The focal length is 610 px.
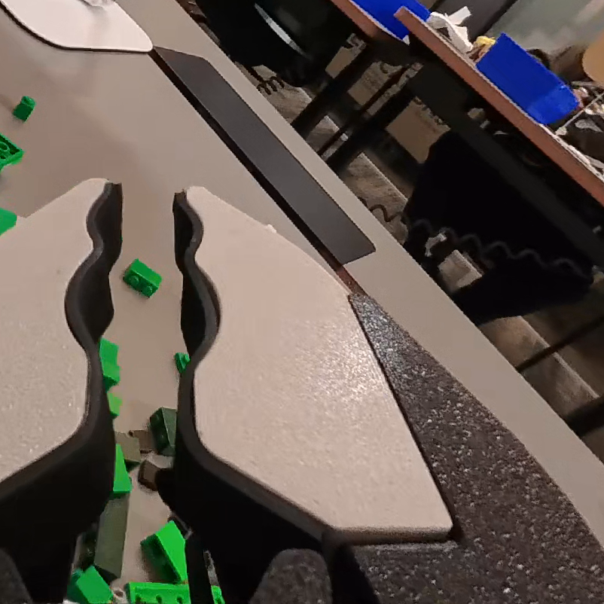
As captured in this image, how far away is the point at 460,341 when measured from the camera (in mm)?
561

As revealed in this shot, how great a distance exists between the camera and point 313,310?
9.6 centimetres

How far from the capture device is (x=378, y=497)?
0.073 metres

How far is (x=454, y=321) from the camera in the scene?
58.9 cm

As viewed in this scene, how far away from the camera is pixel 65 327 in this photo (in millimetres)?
83

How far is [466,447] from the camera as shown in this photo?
0.265 feet

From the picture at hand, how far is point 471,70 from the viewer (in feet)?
5.094
